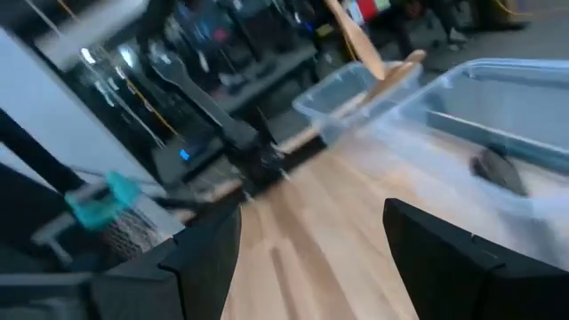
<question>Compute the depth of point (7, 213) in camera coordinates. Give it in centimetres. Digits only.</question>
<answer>222.0</answer>
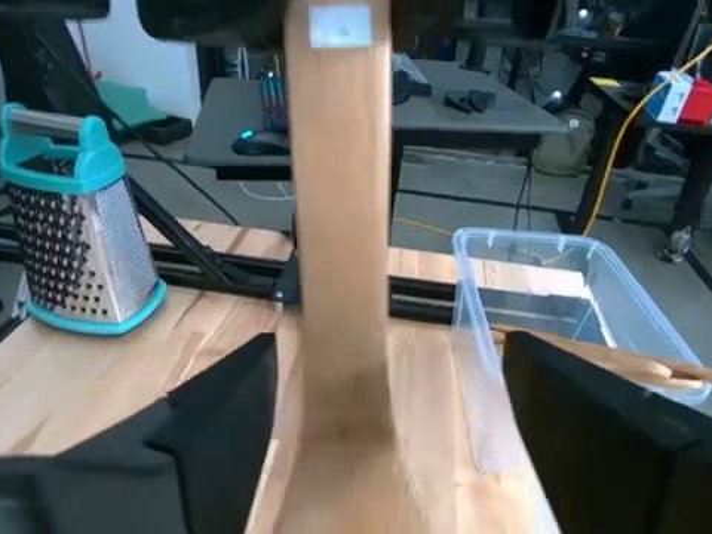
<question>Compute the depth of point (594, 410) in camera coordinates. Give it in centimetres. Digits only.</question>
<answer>7.4</answer>
